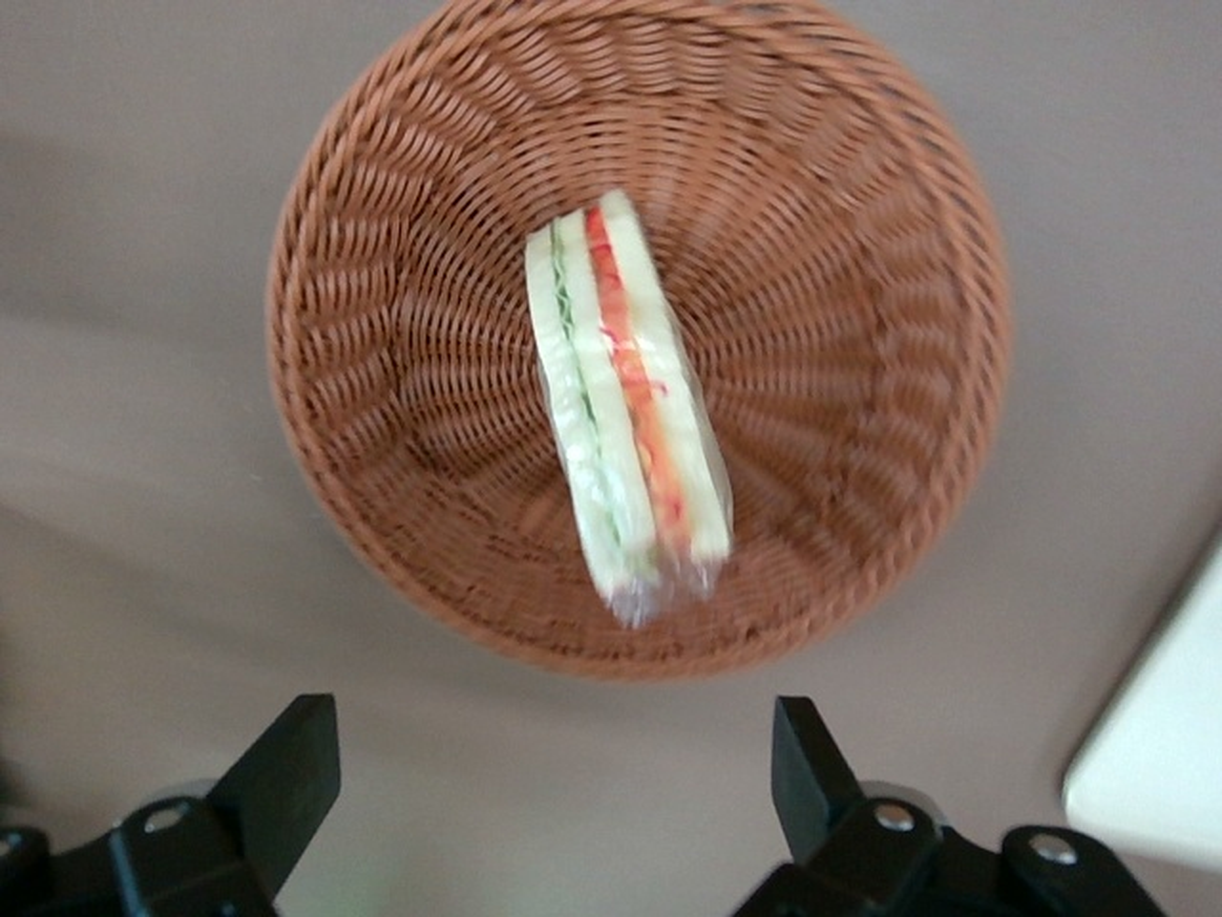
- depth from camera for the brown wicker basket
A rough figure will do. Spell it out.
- twelve inches
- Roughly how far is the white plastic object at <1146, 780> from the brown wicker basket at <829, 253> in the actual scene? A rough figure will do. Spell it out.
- fourteen inches
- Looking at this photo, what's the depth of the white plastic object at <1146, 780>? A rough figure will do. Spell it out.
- seventeen inches
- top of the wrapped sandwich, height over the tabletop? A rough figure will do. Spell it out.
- five inches
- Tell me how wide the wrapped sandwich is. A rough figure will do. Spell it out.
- two inches
